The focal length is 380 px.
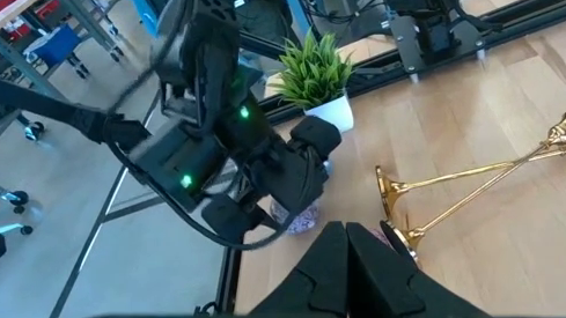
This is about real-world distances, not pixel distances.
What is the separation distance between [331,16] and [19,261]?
2634mm

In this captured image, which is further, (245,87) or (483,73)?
(483,73)

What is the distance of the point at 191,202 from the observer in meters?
0.35

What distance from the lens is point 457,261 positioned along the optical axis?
0.37 meters

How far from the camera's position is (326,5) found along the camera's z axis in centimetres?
283.9

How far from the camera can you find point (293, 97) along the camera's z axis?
56.4 centimetres

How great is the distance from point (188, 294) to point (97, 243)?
91.9 cm

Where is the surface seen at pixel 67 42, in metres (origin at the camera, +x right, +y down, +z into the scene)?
(-2.205, -1.200, 4.085)

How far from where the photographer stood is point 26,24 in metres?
3.97

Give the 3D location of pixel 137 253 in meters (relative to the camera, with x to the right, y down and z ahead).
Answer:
(-0.770, 0.506, 2.041)

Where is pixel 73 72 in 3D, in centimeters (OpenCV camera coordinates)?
(-224.8, -93.2, 426.3)

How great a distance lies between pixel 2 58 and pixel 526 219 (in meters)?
4.43

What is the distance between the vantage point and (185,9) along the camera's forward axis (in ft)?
1.05

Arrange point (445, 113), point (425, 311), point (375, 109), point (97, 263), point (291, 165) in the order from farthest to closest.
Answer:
point (97, 263) > point (375, 109) > point (445, 113) > point (291, 165) > point (425, 311)

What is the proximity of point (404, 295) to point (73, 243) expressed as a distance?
107.94 inches

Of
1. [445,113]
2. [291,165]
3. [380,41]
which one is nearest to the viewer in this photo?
[291,165]

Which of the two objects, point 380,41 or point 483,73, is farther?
point 380,41

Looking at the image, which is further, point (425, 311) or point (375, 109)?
point (375, 109)

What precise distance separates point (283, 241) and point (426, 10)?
0.39 metres

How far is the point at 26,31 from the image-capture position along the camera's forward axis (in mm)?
3963

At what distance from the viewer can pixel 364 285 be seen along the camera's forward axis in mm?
78

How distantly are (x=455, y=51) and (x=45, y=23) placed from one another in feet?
15.10

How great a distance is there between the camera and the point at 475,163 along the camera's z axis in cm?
44.7
